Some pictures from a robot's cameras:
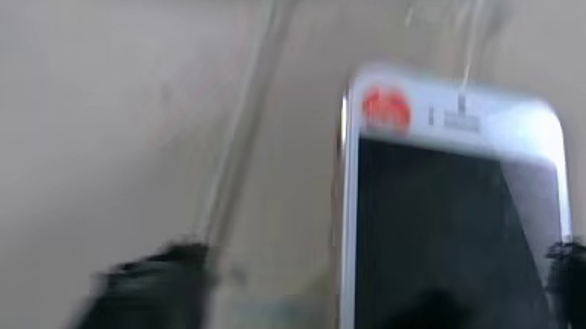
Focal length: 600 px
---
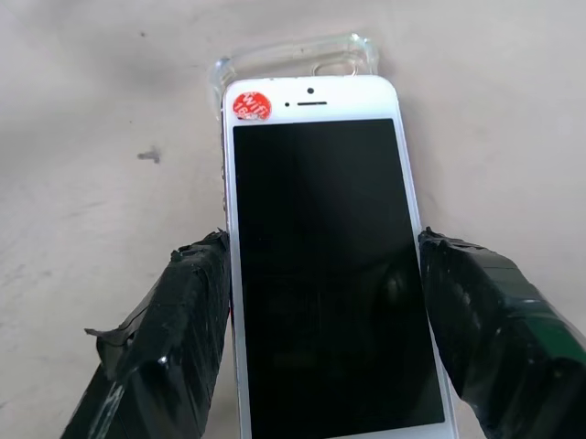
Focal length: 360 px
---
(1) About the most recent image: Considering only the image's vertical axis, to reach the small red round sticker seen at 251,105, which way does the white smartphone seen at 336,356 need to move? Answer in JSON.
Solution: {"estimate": "up"}
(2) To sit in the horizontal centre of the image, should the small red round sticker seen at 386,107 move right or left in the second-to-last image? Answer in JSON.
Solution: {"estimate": "left"}
